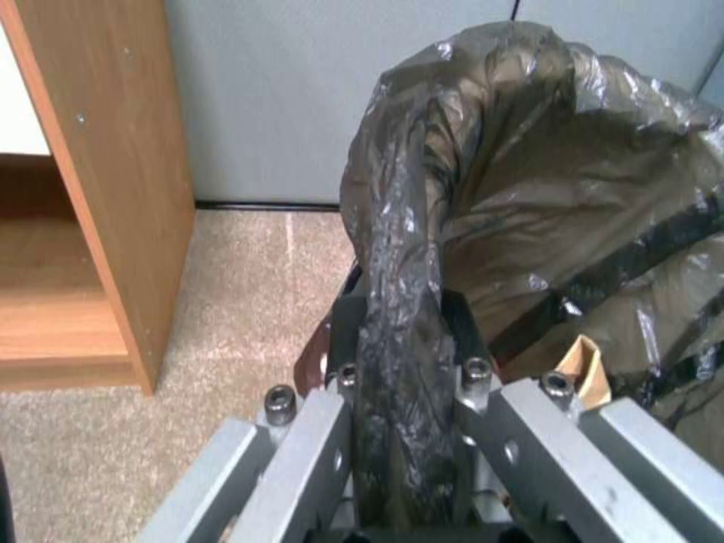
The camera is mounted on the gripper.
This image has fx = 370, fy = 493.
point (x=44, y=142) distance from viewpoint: 0.278 m
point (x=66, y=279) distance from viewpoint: 0.465 m
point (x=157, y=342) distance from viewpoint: 0.457 m
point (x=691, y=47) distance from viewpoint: 0.622 m
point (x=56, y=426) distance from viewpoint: 0.408 m
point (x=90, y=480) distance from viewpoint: 0.383 m
